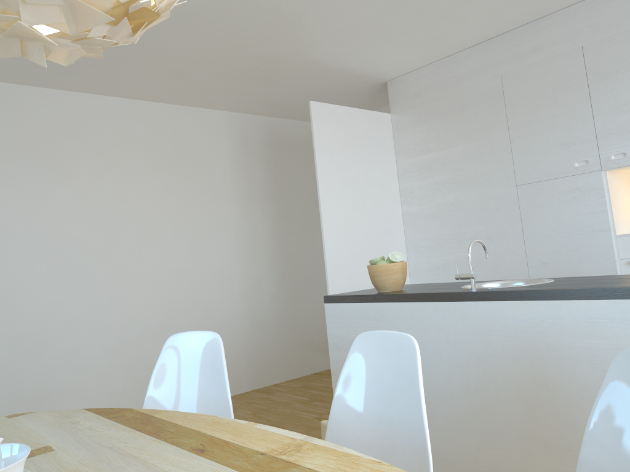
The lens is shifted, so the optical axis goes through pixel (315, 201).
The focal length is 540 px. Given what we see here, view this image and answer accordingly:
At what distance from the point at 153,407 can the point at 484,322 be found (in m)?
1.37

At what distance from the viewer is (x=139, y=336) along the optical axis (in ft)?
14.7

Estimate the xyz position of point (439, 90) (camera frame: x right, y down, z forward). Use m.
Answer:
(1.04, -0.93, 4.53)

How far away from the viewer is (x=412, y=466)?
1.49 m

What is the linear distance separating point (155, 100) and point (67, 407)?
2.60m

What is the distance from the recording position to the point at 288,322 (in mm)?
5510

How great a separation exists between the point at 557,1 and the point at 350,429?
3204 millimetres

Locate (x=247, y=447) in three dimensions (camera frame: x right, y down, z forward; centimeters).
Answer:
(-16, 56, 125)

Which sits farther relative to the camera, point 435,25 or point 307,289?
point 307,289

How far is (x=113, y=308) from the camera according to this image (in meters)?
4.39

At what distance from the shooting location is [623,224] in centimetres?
363

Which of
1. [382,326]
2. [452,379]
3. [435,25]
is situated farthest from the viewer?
[435,25]

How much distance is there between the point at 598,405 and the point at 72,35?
1307 mm

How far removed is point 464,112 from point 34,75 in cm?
330

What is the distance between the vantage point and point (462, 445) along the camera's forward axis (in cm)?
228

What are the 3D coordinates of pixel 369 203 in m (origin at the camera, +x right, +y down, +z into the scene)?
(0.46, 0.01, 4.57)

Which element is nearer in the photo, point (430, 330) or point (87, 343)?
point (430, 330)

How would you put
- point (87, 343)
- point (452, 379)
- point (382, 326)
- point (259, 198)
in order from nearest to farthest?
point (452, 379) → point (382, 326) → point (87, 343) → point (259, 198)

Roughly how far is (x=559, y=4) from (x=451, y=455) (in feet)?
9.78

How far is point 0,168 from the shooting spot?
4006 millimetres

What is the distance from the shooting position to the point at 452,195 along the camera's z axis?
14.5 ft

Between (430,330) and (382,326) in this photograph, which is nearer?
(430,330)

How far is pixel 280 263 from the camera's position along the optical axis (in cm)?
556
